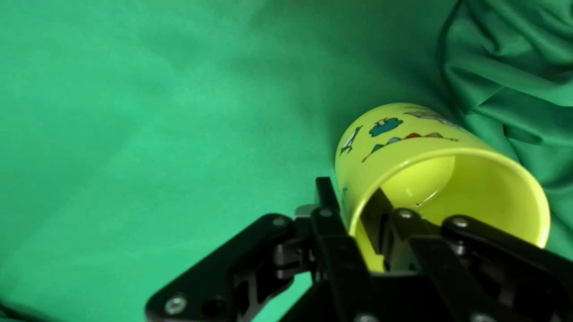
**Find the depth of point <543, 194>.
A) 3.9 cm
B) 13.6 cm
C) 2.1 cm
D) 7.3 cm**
B) 13.6 cm

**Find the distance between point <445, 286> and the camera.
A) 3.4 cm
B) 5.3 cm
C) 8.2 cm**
C) 8.2 cm

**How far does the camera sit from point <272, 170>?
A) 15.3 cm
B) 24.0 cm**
B) 24.0 cm

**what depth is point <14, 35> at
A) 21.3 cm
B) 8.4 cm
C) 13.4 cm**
A) 21.3 cm

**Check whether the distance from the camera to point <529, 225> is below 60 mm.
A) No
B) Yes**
A) No

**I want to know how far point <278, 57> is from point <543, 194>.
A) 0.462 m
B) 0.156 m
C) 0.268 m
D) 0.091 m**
B) 0.156 m

